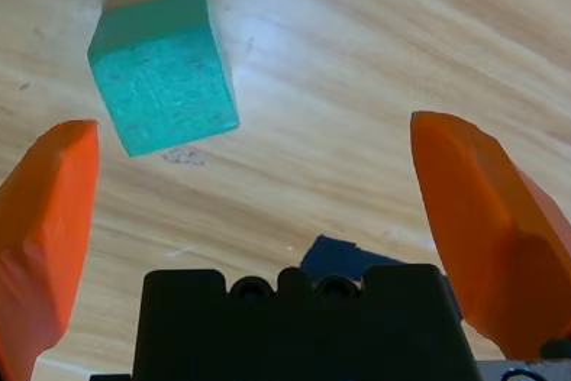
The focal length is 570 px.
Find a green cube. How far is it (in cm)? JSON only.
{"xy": [161, 76], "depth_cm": 18.1}
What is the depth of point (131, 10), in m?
0.205
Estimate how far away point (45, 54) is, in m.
0.218
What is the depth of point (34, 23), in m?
0.212
